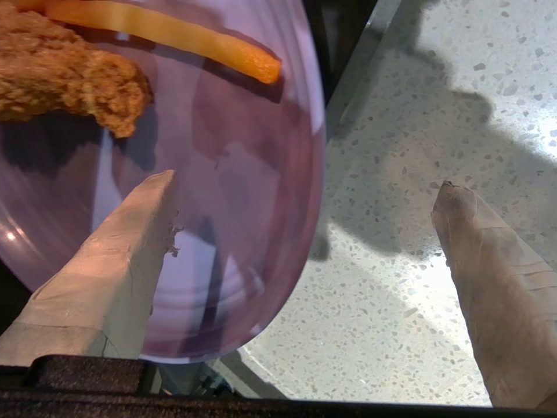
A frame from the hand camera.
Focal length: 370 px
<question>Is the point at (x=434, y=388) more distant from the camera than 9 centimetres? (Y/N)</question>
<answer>Y</answer>
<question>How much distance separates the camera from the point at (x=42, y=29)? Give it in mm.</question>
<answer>128 millimetres</answer>
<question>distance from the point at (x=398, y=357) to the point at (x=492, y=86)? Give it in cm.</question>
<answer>14.8 centimetres</answer>
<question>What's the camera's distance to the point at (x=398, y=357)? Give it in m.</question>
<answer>0.213 metres</answer>
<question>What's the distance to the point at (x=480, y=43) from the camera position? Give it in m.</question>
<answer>0.144 metres</answer>
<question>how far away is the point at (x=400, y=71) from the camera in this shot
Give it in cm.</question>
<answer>15.9 centimetres</answer>
